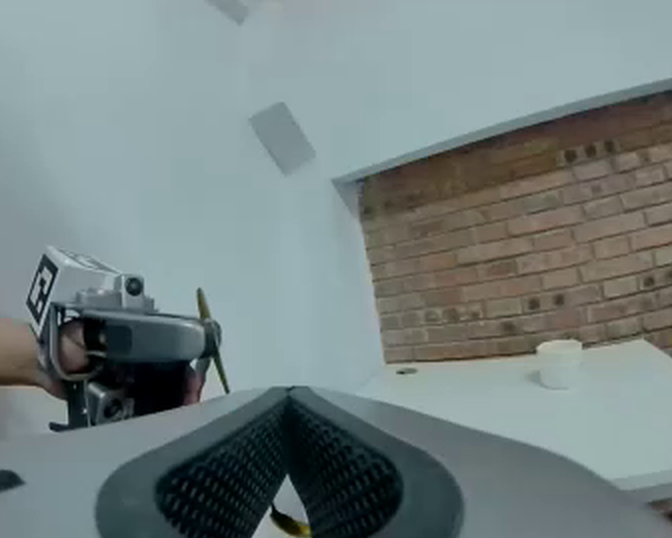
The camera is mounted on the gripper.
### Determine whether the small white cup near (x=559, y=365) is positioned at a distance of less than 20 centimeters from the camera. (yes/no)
no

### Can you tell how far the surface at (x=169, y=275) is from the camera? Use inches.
Close to 24.3 inches.

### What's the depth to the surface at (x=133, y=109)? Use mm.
569 millimeters or so.

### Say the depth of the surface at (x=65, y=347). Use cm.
It's 17.8 centimeters away.

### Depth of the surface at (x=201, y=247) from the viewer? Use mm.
It's 690 millimeters away.

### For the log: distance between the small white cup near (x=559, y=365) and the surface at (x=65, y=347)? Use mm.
roughly 834 millimeters

